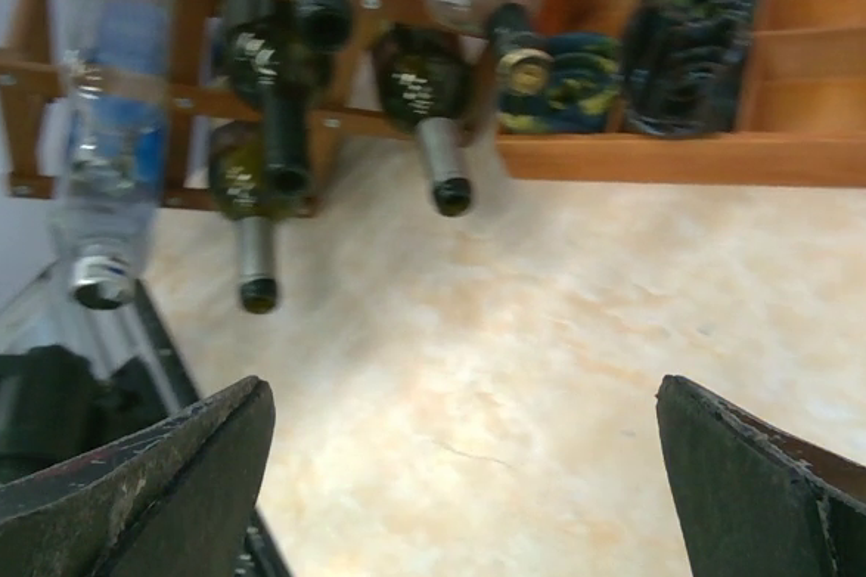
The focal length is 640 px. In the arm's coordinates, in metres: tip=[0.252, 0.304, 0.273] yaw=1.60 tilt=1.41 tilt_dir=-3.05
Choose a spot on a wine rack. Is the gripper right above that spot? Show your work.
Wine rack: at (21, 90)
Going straight down, the gripper lands at: (630, 557)
Offset right in the image ≈ -0.332 m
Offset up in the image ≈ 0.270 m
Image right, in the arm's axes = (cos(yaw), sin(yaw)) = (cos(1.60), sin(1.60)) = (-0.029, 1.000)
Image up, in the arm's axes = (-sin(yaw), cos(yaw)) = (-1.000, -0.029)
Move = offset right × image right + offset up × image up = -0.332 × (-0.029, 1.000) + 0.270 × (-1.000, -0.029) = (-0.260, -0.340) m
Target = tip + move = (0.252, 0.304) + (-0.260, -0.340) = (-0.008, -0.036) m
Distance to move = √((-0.260)² + (-0.340)²) = 0.428 m
Lined up (within 0.02 m)? 0.428 ≥ 0.02, so no
